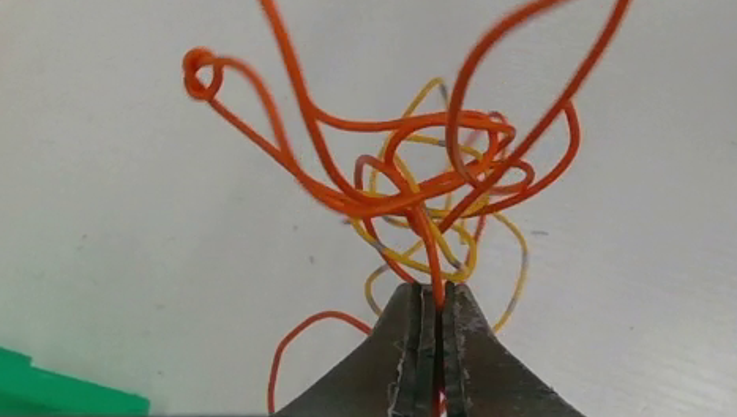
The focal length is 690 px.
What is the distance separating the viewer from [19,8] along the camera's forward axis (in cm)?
36.1

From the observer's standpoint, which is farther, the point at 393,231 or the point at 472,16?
the point at 472,16

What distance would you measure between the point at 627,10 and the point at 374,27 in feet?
0.431

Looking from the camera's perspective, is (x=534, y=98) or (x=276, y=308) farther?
(x=534, y=98)

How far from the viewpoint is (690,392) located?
274 millimetres

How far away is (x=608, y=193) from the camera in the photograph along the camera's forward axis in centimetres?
30.7

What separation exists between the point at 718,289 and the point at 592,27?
0.145 meters

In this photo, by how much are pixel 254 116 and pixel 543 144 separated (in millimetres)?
138

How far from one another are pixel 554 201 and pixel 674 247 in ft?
0.192

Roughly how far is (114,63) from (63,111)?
0.108ft

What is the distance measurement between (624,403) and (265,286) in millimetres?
161

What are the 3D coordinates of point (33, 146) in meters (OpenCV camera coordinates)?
(-0.154, -0.029, 0.332)

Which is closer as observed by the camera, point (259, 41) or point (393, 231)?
point (393, 231)

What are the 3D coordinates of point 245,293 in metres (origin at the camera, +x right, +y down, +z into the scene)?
(-0.053, 0.037, 0.301)

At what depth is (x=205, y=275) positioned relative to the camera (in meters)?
0.305

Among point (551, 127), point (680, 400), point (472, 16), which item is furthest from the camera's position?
point (472, 16)

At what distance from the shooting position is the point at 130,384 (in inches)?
11.41

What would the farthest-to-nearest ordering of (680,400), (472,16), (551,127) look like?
(472,16) > (551,127) > (680,400)

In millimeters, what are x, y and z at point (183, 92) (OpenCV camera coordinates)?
(-88, -56, 338)

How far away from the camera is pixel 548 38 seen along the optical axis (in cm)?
33.8

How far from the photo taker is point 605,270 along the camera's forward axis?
0.965 ft

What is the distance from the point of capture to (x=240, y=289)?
302 mm

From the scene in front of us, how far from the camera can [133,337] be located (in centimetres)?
29.7
